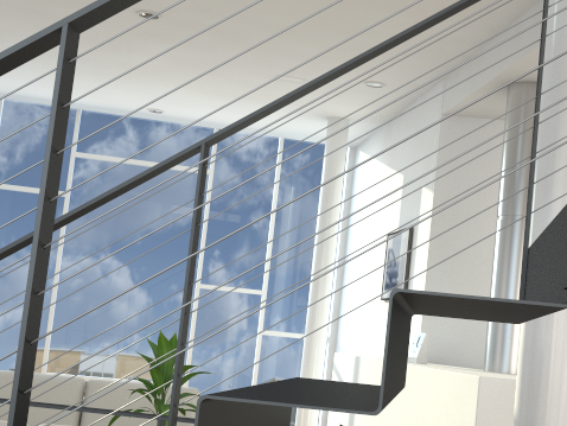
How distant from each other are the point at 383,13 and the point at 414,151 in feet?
5.25

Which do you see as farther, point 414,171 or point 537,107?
point 414,171

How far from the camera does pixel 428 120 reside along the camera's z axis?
19.6 ft

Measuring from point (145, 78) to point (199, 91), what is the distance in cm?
37

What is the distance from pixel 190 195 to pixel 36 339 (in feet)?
21.3

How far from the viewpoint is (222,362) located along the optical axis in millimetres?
7898

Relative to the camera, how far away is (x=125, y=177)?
7934 millimetres

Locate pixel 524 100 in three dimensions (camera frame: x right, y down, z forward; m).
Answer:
(1.12, -0.53, 4.82)

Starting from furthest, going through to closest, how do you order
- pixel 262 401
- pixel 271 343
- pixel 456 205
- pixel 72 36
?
1. pixel 271 343
2. pixel 456 205
3. pixel 72 36
4. pixel 262 401

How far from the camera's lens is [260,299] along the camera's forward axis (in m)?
7.98

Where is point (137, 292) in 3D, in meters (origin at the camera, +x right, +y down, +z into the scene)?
(-1.07, 0.58, 7.87)

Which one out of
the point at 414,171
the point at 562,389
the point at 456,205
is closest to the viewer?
the point at 562,389

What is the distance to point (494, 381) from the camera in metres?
3.60

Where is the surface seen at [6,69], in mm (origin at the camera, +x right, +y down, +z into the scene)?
(-398, -207, 1571)

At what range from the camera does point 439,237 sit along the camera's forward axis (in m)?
5.65

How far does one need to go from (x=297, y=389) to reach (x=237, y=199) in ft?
20.6

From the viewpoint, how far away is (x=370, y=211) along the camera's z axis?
7291 millimetres

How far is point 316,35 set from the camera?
17.2 ft

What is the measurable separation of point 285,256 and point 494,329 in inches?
136

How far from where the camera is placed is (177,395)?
2.34m

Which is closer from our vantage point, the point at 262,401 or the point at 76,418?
the point at 262,401

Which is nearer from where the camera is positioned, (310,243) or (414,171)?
(414,171)

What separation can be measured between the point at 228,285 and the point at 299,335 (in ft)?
2.14
